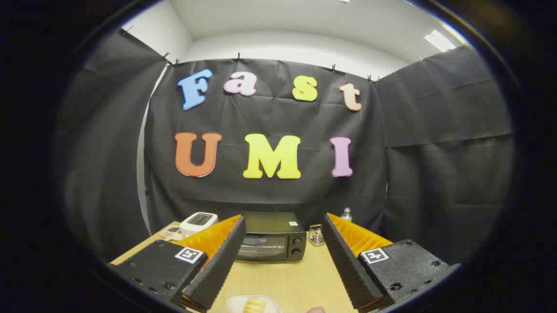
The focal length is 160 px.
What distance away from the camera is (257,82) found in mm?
965

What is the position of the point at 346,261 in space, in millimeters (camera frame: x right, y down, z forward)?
(41, 76, 67)

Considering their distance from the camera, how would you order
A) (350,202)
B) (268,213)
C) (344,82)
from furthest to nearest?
1. (344,82)
2. (350,202)
3. (268,213)

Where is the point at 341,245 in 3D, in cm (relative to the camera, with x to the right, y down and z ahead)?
(4.2, 7.1, 8.3)

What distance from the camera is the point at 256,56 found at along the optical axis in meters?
1.005

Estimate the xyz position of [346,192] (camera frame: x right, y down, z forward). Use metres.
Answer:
(0.452, 0.277, 0.942)

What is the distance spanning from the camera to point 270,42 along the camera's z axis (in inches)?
42.01

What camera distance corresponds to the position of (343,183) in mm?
945

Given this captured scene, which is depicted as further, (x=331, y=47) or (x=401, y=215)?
(x=331, y=47)

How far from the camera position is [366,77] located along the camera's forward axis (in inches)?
44.03

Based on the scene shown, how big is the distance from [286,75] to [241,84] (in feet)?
1.134

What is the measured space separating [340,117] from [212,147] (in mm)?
889

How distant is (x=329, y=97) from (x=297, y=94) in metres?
0.248

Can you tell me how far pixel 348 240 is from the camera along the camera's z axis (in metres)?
0.088

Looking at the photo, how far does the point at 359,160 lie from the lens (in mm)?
986

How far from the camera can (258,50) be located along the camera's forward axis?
1.024m

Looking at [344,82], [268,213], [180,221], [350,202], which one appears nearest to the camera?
[268,213]

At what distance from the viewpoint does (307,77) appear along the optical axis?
1.034 m

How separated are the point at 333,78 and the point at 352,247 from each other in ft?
4.435

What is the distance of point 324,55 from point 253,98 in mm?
903

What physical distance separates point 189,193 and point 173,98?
0.751 metres

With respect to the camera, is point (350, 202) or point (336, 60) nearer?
point (350, 202)

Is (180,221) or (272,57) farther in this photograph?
(272,57)
